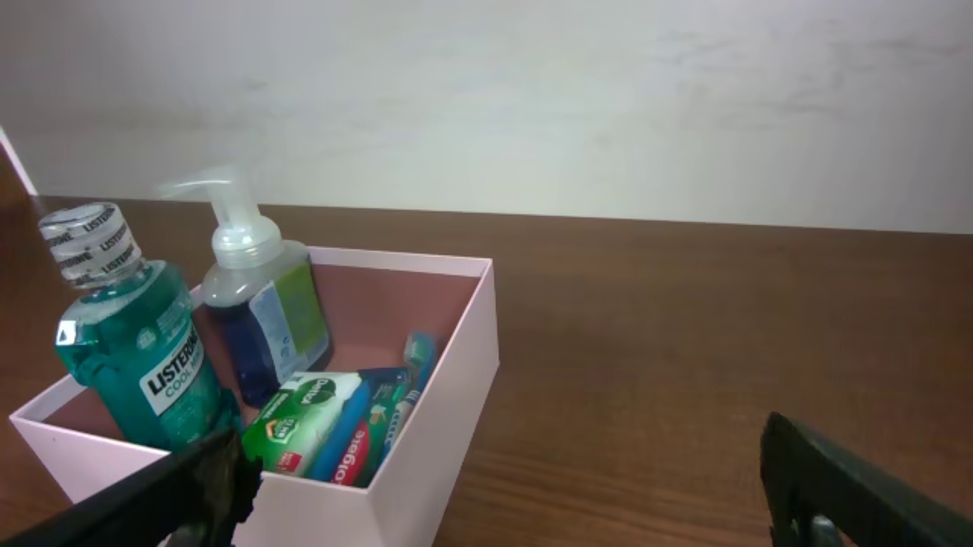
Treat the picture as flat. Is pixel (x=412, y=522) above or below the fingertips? Below.
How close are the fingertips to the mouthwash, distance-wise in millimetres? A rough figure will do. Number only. 222
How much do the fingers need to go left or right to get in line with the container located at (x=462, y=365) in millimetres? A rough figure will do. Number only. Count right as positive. -12
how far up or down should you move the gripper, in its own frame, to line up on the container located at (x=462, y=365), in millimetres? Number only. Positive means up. -99
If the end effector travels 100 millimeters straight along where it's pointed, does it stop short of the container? Yep.
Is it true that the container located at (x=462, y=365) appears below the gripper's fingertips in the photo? Nope.
